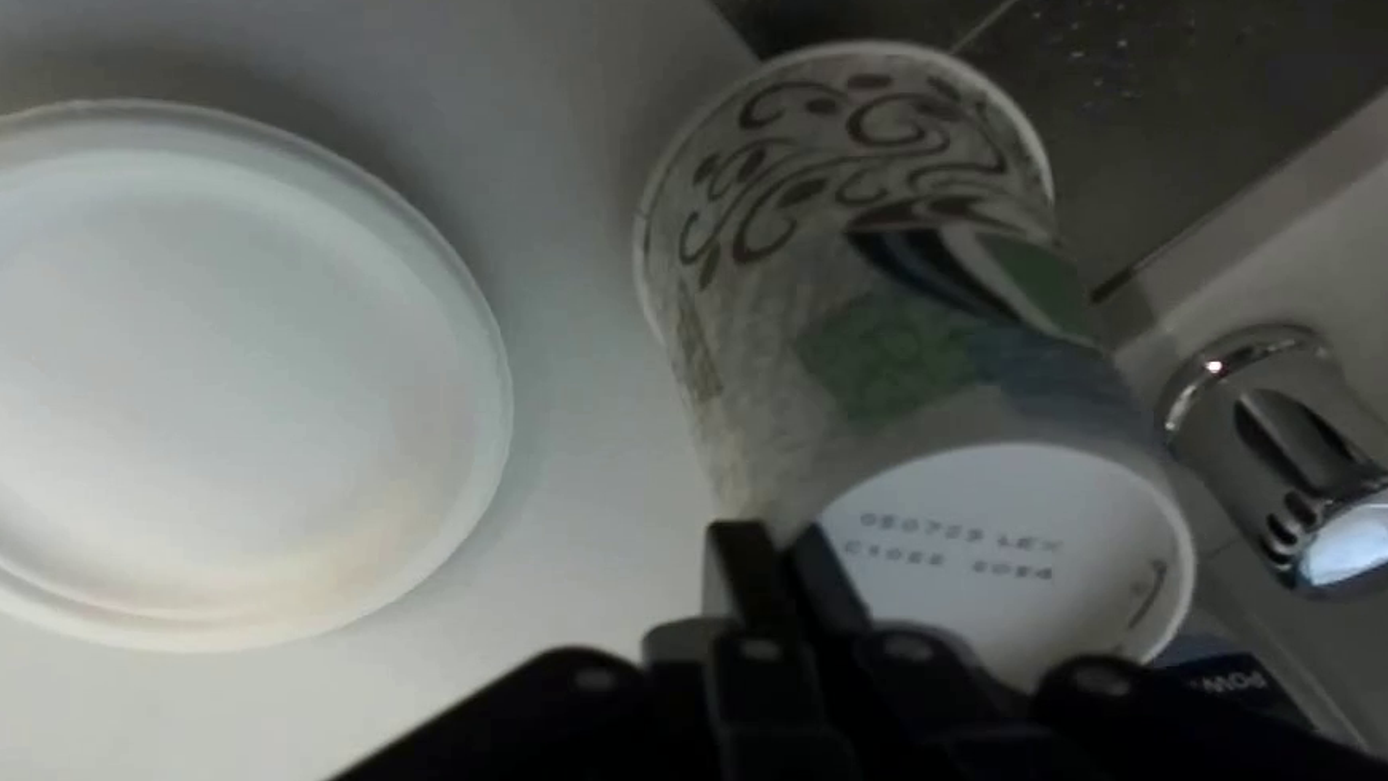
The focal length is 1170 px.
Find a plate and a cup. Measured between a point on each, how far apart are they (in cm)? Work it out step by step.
Plate: at (155, 381), depth ≈ 26.9 cm
Cup: at (920, 424), depth ≈ 16.0 cm
Gap in the image plane ≈ 14.2 cm
Depth gap = 26.9 - 16.0 = 10.9 cm
Total distance = √(gap in the image plane² + depth gap²) = √(14.2² + 10.9²) = 17.9 cm
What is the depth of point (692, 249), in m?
0.21
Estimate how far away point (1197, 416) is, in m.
0.31
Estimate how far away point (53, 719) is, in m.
0.34
